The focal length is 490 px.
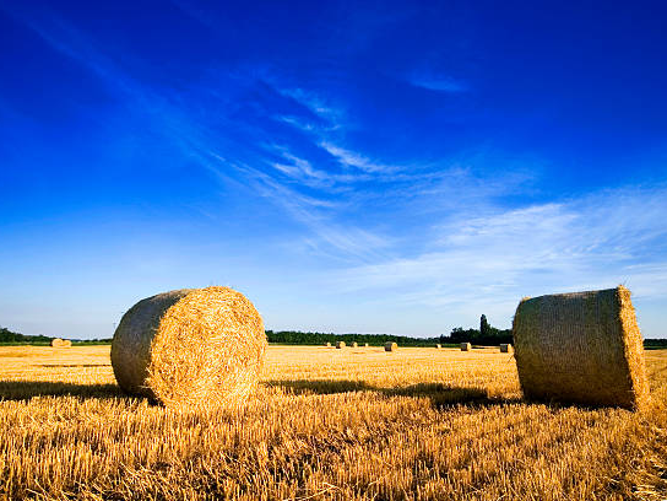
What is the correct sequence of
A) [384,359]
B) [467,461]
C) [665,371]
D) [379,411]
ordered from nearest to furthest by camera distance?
[467,461] → [379,411] → [665,371] → [384,359]

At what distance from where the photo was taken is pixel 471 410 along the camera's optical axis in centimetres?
653

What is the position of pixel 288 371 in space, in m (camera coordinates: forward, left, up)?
(12.74, 1.17, -3.16)

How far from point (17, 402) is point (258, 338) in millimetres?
3764

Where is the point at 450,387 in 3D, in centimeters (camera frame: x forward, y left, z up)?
(894, -215, -252)

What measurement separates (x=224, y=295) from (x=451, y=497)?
608 centimetres

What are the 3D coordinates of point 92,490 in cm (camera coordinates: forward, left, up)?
(354, 174, -173)

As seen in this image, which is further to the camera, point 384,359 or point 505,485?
point 384,359

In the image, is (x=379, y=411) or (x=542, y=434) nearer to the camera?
(x=542, y=434)

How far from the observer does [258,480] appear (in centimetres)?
355

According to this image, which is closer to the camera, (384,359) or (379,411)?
(379,411)

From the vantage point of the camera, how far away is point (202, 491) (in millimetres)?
3434

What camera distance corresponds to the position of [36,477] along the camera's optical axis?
368cm

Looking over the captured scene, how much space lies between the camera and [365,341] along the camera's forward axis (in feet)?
185

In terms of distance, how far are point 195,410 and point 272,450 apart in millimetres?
2652

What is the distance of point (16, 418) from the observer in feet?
18.4

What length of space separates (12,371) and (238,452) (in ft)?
33.7

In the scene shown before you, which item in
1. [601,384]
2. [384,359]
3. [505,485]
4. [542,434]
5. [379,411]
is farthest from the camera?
[384,359]

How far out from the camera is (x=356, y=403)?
6.73 meters

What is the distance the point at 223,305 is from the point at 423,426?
442 cm

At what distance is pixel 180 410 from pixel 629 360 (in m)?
6.69

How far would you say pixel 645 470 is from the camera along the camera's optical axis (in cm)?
435

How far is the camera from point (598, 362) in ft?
25.0
